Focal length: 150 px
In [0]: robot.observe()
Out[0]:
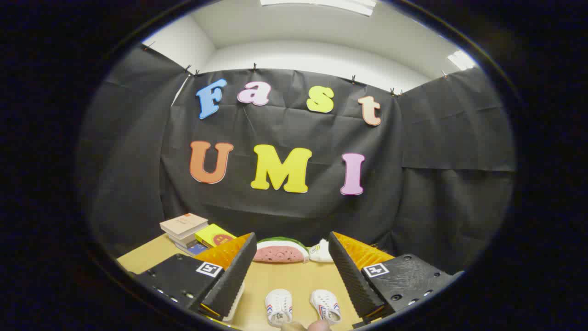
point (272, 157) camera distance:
35.4 inches.
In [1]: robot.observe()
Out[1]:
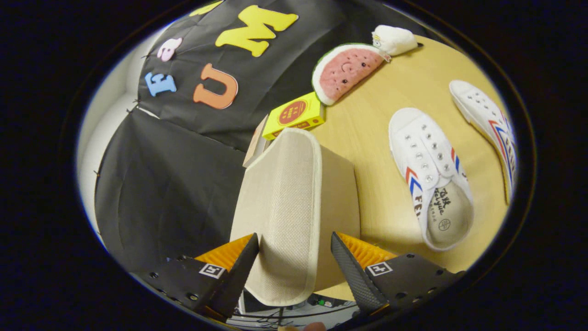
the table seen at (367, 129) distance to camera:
12.0 inches.
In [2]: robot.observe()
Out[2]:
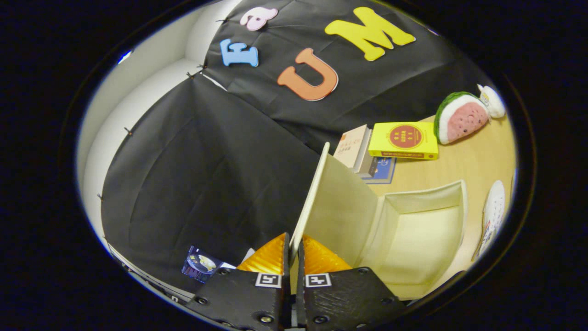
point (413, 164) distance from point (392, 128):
7.2 inches.
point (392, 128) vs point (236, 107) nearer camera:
Point (392, 128).
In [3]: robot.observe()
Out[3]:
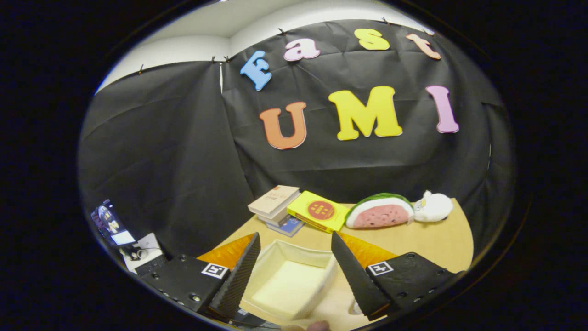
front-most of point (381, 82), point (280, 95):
Point (381, 82).
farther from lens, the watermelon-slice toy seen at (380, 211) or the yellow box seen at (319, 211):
The yellow box.
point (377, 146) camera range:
27.6 inches.
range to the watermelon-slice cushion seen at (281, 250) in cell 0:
22.2 inches.
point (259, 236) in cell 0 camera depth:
33.1 inches.
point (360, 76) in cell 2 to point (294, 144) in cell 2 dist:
25.8 inches.
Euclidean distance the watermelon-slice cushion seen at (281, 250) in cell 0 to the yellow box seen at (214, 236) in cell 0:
13.5 inches.
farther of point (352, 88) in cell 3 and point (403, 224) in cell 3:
Point (352, 88) in cell 3.
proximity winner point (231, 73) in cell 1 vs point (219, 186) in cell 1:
Point (231, 73) in cell 1.
